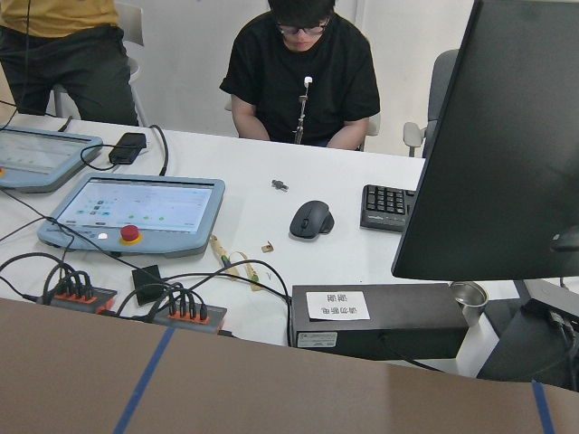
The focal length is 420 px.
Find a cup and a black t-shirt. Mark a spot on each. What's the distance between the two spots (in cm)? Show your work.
Cup: pixel (471, 297), depth ≈ 57.9 cm
Black t-shirt: pixel (266, 74), depth ≈ 134.6 cm
Difference in the image plane ≈ 65.6 cm
Depth difference = 134.6 - 57.9 = 76.7 cm
Total distance = √(difference in the image plane² + depth difference²) = √(65.6² + 76.7²) = 100.9 cm
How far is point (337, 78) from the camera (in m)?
1.351
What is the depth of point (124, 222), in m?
0.772
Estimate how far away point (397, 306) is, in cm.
55.6
